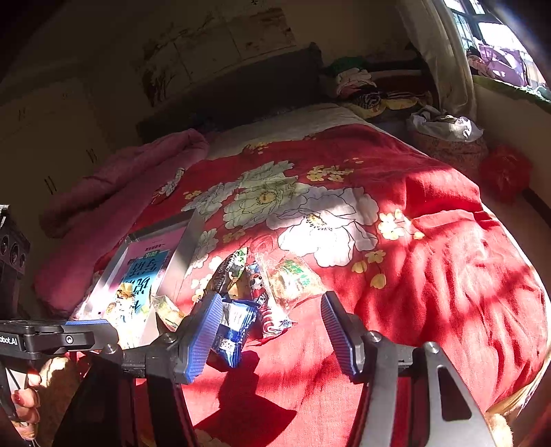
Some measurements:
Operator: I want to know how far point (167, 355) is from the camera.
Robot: I'd estimate 6.4cm.
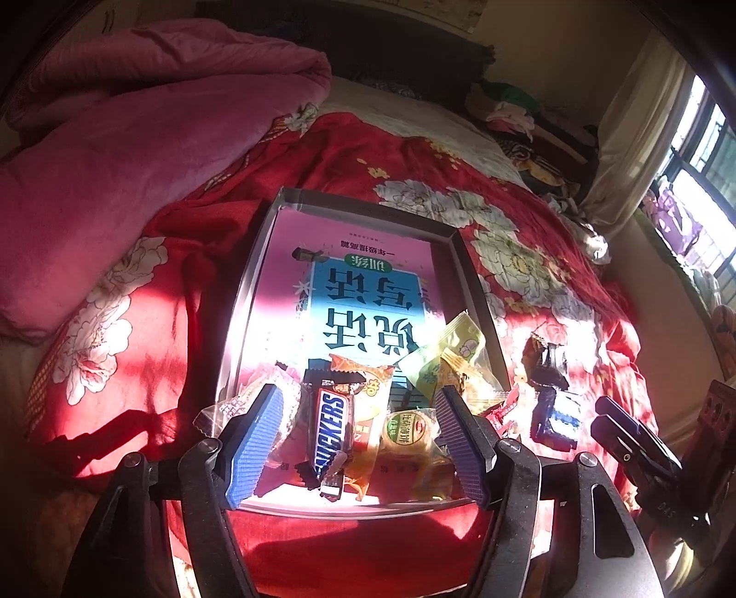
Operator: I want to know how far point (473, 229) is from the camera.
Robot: I'd estimate 40.3cm.
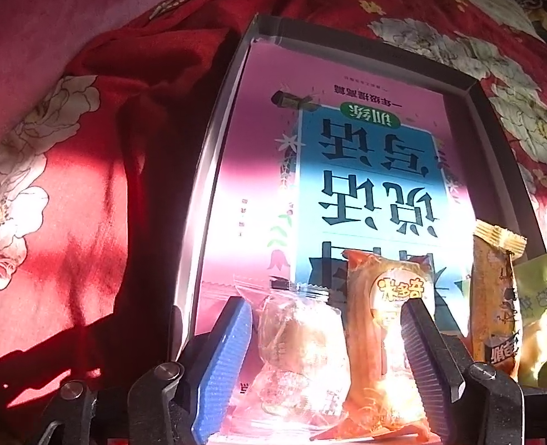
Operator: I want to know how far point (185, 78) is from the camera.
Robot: I'd estimate 22.0cm.
